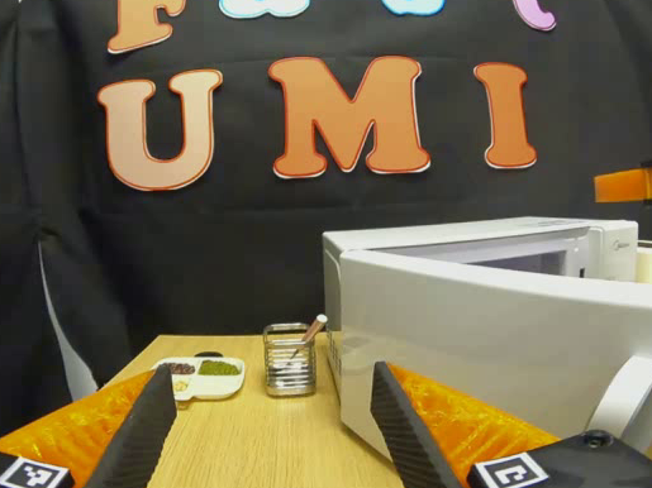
Input: Taking depth into account, what's the distance between the cutlery holder at (290,358) and the divided dish at (201,377)? Give it in centimeters.
Output: About 15.1 cm.
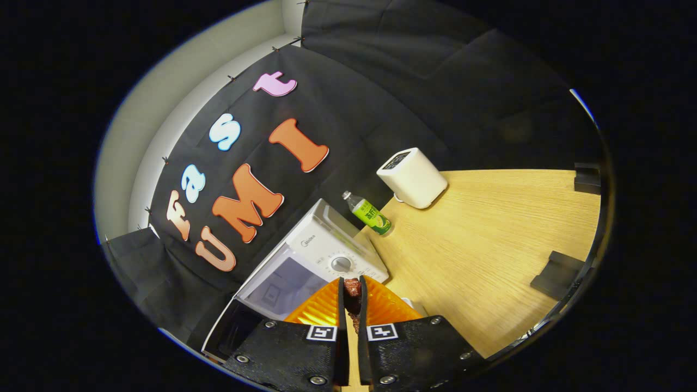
Input: Taking depth into account, what's the distance between the surface at (249,97) and the green bottle at (370,213)? Give it in centimeters.
Output: About 94.0 cm.
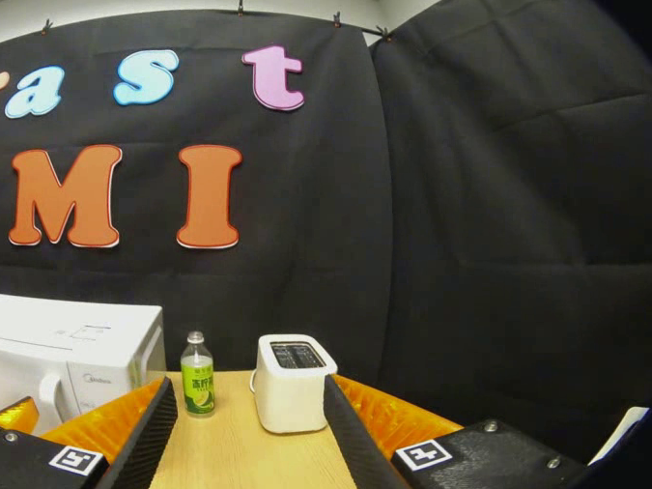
Input: Taking depth into account, what's the distance between the microwave at (40,343) and the surface at (223,364)? Give it in centimeters.
Output: About 55.8 cm.
